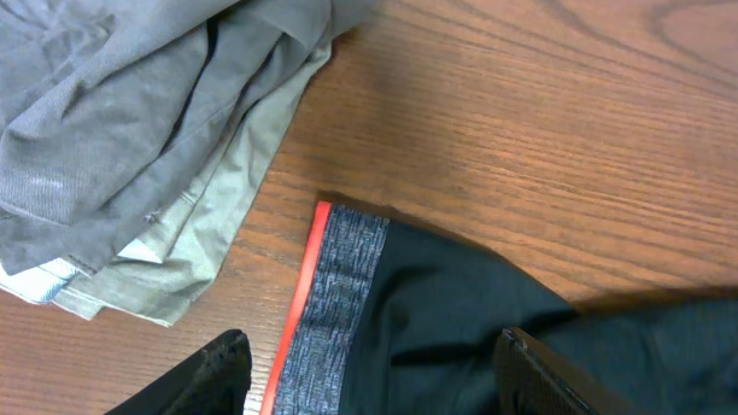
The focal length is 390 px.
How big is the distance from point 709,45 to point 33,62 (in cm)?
45.7

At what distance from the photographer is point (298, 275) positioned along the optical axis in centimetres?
24.6

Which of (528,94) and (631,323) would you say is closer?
(631,323)

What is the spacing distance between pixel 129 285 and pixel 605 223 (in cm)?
31.1

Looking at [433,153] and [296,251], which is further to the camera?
[433,153]

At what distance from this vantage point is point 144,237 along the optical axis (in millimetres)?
212

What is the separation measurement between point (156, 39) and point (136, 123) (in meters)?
0.035

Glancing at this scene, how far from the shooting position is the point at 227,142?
0.737 ft

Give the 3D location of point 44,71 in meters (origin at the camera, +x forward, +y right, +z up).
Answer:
(0.169, -0.140, 0.058)

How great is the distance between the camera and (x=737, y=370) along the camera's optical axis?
26.4 cm

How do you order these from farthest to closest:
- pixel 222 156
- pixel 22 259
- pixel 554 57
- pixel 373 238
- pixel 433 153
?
pixel 554 57 > pixel 433 153 > pixel 373 238 > pixel 222 156 > pixel 22 259

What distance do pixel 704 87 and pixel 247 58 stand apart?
1.151 feet

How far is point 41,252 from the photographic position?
6.18 inches

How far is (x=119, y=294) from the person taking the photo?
216 mm

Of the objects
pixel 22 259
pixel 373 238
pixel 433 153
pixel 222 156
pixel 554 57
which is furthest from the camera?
pixel 554 57

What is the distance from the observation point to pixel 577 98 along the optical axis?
0.962 ft

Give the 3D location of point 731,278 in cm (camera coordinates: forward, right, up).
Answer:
(27.9, 26.5, -5.2)

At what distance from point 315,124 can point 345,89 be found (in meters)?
0.034

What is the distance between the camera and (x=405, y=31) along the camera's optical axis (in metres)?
0.288

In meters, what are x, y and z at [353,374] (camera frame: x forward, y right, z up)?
(0.234, -0.009, -0.100)

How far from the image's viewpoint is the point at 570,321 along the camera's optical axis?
256 millimetres

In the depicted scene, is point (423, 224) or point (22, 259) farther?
point (423, 224)

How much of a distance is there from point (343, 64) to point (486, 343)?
0.211 metres
